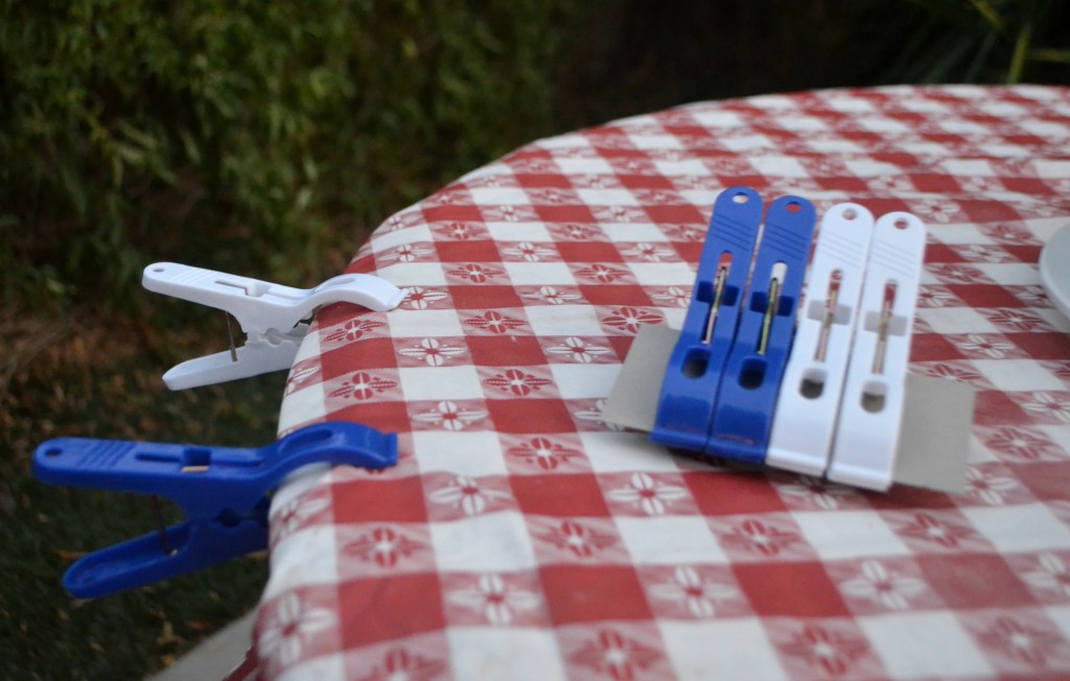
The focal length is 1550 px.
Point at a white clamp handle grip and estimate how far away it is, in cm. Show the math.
Position in the image: (880, 356)
Opposite edges: (860, 487), (903, 213)
Size in the image = sqrt((903 - 860)^2 + (487 - 213)^2) = 277 px
Real size ≈ 10.7 cm
Depth = focal length * real size / size in the image = 1550 * 10.7 / 277 = 59.9 cm
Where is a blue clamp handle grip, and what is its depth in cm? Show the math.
Position in the image: (196, 492)
Opposite edges: (69, 569), (396, 447)
Size in the image = sqrt((396 - 69)^2 + (569 - 447)^2) = 349 px
Real size ≈ 13.1 cm
Depth = focal length * real size / size in the image = 1550 * 13.1 / 349 = 58.2 cm
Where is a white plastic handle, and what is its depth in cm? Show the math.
Position in the image: (820, 345)
Opposite edges: (795, 470), (853, 203)
Size in the image = sqrt((853 - 795)^2 + (470 - 203)^2) = 273 px
Real size ≈ 10.5 cm
Depth = focal length * real size / size in the image = 1550 * 10.5 / 273 = 59.6 cm
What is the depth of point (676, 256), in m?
0.751
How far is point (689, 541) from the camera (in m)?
0.551
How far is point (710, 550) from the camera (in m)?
0.547
